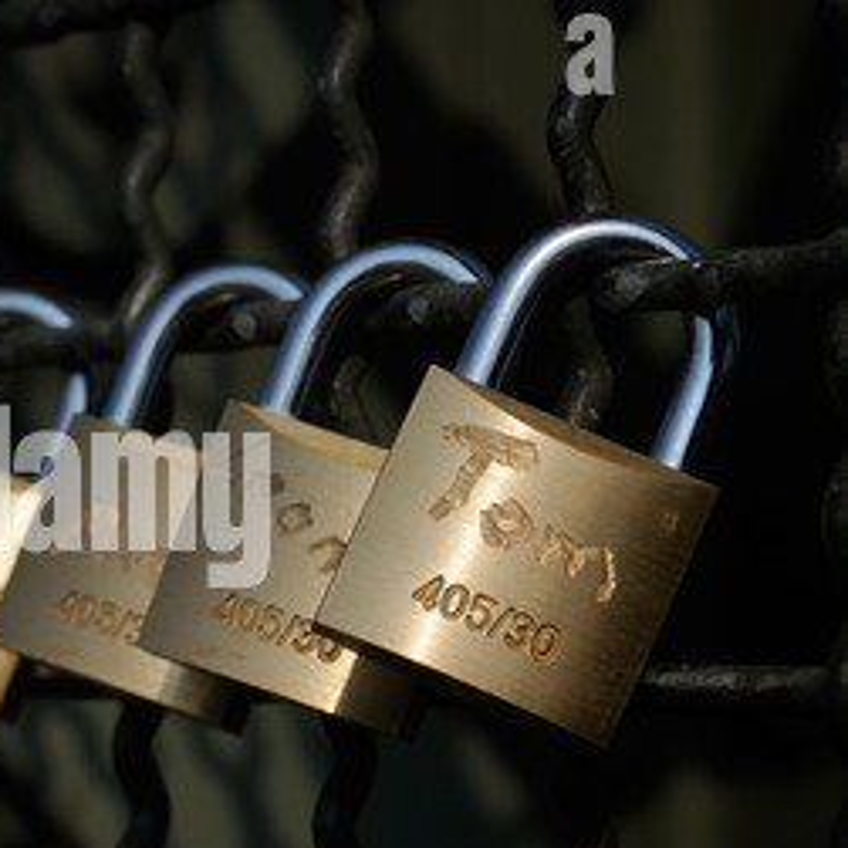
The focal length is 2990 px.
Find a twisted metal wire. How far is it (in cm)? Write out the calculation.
Location: (143, 173)
Opposite edges: (126, 342), (146, 21)
Span in pixels = √((146 − 126)² + (342 − 21)²) = 322 px
Physical span ≈ 3.8 cm
Depth = focal length × physical span / span in pixels = 2990 × 3.8 / 322 = 35.3 cm
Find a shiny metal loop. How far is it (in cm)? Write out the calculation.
Location: (572, 258)
Opposite edges: (501, 275), (728, 363)
Span in pixels = √((728 − 501)² + (363 − 275)²) = 243 px
Physical span ≈ 2.4 cm
Depth = focal length × physical span / span in pixels = 2990 × 2.4 / 243 = 29.5 cm
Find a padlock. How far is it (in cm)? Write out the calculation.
Location: (528, 515)
Opposite edges: (474, 697), (630, 224)
Span in pixels = √((630 − 474)² + (697 − 224)²) = 498 px
Physical span ≈ 4.6 cm
Depth = focal length × physical span / span in pixels = 2990 × 4.6 / 498 = 27.6 cm
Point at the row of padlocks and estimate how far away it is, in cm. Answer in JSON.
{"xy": [86, 592], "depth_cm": 30.7}
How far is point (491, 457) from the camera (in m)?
0.28
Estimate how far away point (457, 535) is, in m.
0.28
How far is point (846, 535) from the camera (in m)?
0.28
